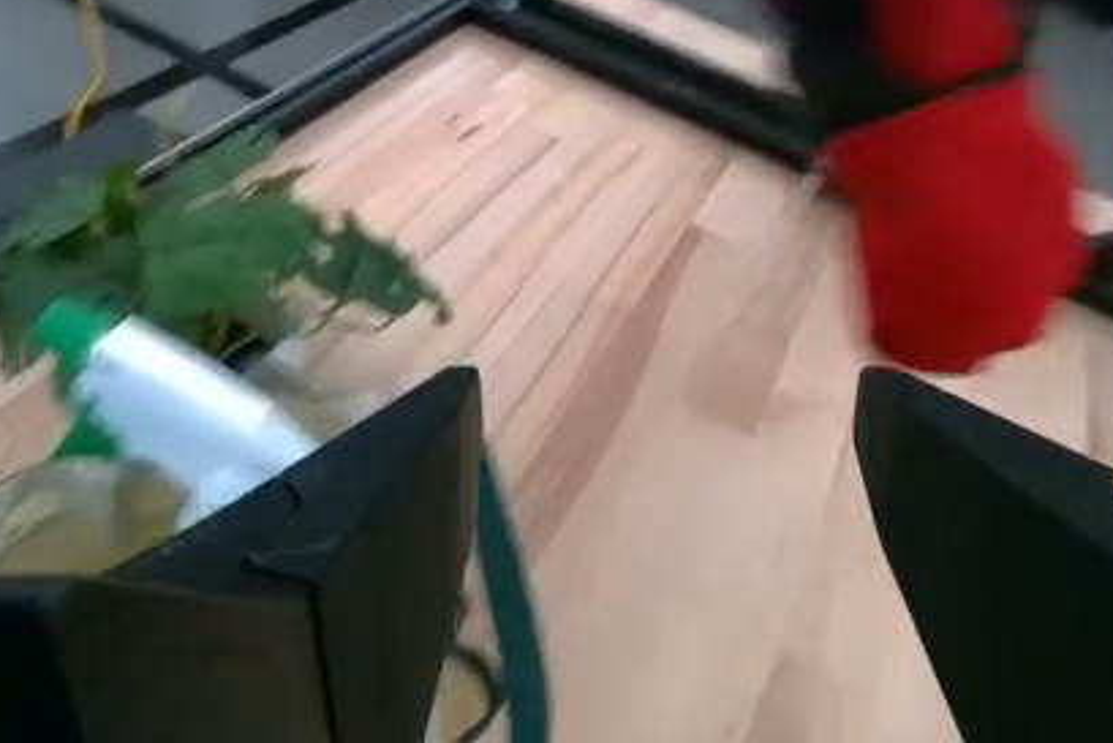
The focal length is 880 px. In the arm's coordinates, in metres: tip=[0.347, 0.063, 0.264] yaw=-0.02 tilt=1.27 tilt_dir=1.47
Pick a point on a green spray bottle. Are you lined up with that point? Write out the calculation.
Green spray bottle: at (164, 395)
Going straight down, the gripper lands: below the picture
Error right in the picture: about -0.093 m
Error up in the picture: about 0.074 m
Picture right, in the arm's axes = (cos(yaw), sin(yaw)) = (cos(-0.02), sin(-0.02)) = (1.000, -0.020)
Picture up, in the arm's axes = (-sin(yaw), cos(yaw)) = (0.020, 1.000)
Move = error right * picture right + error up * picture up = -0.093 * (1.000, -0.020) + 0.074 * (0.020, 1.000) = (-0.092, 0.076) m
Target = tip + move = (0.347, 0.063) + (-0.092, 0.076) = (0.255, 0.139) m
Distance to move = sqrt((-0.092)^2 + 0.076^2) = 0.119 m
Lined up (within 0.02 m)? 0.119 >= 0.02, so no
